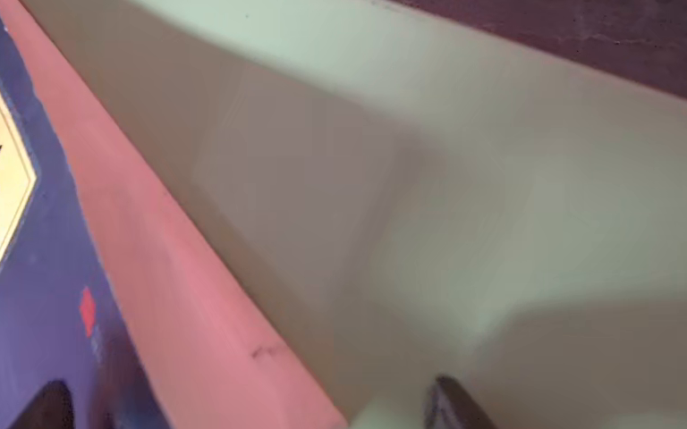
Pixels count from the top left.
What's the camera depth reading for point (460, 414)?
A. 6.9 centimetres
B. 9.7 centimetres
-> B
camera-to-point (91, 10) minus camera-to-point (674, 199)?
A. 13.8 centimetres
B. 6.6 centimetres
C. 3.2 centimetres
-> B
What's the range from the camera to point (226, 106)?
A. 7.9 centimetres
B. 14.3 centimetres
C. 46.2 centimetres
D. 25.7 centimetres
-> B
If I'm looking through this camera, how far away is point (115, 212)?
A. 20.1 centimetres
B. 31.8 centimetres
C. 50.6 centimetres
D. 12.6 centimetres
-> D
what is distance of point (116, 422) to the camera
A. 6.1 centimetres
B. 10.7 centimetres
C. 3.5 centimetres
-> B
In this picture, how far from the camera is point (343, 256)?
A. 12.5 centimetres
B. 8.4 centimetres
-> A
